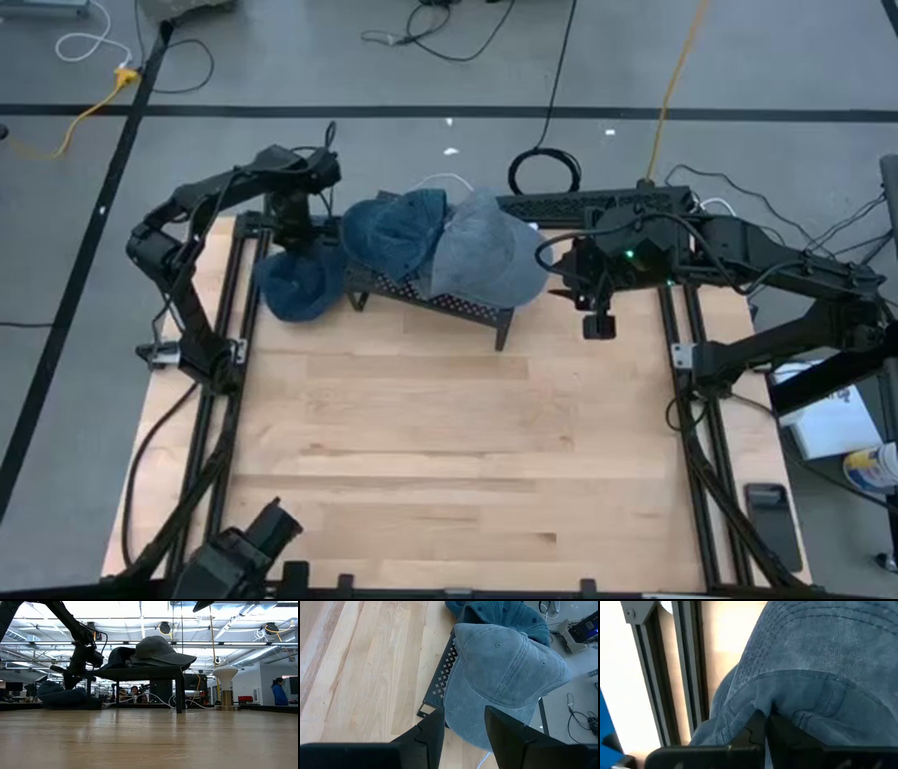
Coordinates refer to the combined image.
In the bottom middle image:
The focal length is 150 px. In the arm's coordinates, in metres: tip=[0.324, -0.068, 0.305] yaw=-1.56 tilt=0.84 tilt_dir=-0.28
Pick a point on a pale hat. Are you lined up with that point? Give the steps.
Pale hat: at (505, 671)
Going straight down, the gripper lands at: (416, 743)
Gap right in the picture: about 0.091 m
Gap up in the picture: about 0.083 m
Picture right, in the arm's axes = (cos(yaw), sin(yaw)) = (cos(-1.56), sin(-1.56)) = (0.011, -1.000)
Picture up, in the arm's axes = (-sin(yaw), cos(yaw)) = (1.000, 0.011)
Move = gap right * picture right + gap up * picture up = 0.091 * (0.011, -1.000) + 0.083 * (1.000, 0.011) = (0.084, -0.090) m
New position = tip + move = (0.324, -0.068) + (0.084, -0.090) = (0.408, -0.158) m
Distance to move = sqrt(0.084^2 + (-0.090)^2) = 0.123 m
Lined up (within 0.02 m)? 0.123 >= 0.02, so no
